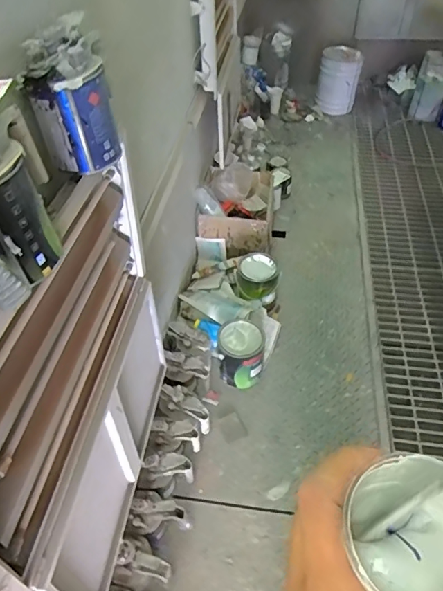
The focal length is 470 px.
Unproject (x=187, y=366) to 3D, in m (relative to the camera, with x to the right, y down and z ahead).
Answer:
(-0.107, 0.226, 1.485)

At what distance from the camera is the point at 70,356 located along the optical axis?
2.556ft

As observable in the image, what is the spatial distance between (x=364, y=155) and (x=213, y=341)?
154.7cm

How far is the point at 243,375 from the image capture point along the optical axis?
1590mm

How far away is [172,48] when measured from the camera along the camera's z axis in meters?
1.378

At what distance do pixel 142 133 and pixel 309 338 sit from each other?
3.148ft

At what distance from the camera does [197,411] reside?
137.5 centimetres

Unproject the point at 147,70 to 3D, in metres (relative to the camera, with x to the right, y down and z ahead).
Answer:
(-0.183, -0.554, 1.149)

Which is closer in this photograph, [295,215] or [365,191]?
[295,215]

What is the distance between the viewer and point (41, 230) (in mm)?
520

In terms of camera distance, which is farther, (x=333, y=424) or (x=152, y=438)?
(x=333, y=424)

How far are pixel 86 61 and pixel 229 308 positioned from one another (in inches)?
47.10

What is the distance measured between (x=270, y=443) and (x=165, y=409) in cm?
34.1

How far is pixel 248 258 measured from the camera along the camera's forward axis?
70.78 inches

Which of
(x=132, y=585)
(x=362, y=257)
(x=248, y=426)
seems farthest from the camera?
(x=362, y=257)

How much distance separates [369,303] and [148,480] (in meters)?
1.111

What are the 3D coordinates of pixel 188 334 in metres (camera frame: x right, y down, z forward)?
(-0.109, 0.130, 1.549)

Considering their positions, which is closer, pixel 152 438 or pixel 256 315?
pixel 152 438

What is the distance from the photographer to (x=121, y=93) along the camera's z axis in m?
1.120

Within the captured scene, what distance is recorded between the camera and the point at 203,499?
4.329 ft

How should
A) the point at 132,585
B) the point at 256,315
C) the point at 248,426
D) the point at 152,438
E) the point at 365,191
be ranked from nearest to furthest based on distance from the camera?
the point at 132,585, the point at 152,438, the point at 248,426, the point at 256,315, the point at 365,191

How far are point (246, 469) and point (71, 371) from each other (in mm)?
786

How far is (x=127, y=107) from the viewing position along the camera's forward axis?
114.4 cm
